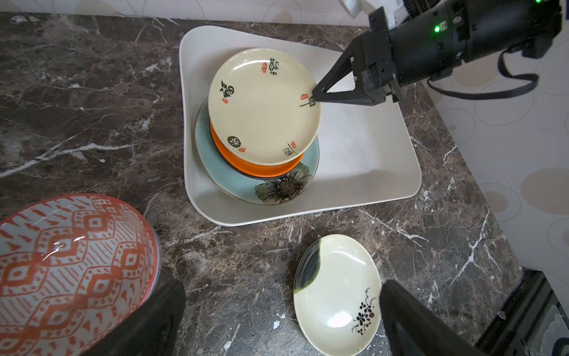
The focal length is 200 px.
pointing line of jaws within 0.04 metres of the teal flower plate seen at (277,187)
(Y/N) N
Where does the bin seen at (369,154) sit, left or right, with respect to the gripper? Right
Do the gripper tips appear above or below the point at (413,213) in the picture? Below
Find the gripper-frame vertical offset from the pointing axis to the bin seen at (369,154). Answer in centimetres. Down: 5.6 centimetres
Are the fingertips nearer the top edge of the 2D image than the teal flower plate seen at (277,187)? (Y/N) N
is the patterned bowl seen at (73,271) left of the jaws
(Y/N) Y
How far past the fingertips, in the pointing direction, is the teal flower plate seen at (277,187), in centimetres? Approx. 20.5 centimetres
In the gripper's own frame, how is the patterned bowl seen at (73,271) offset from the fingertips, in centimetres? Left: 19.4 centimetres / down: 6.9 centimetres / forward: 7.2 centimetres
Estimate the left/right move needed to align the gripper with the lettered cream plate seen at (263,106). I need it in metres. Left: 0.023 metres
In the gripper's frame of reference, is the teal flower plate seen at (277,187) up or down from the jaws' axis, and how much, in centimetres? Down: 6.2 centimetres
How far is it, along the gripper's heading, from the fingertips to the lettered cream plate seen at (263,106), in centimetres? Approx. 23.3 centimetres
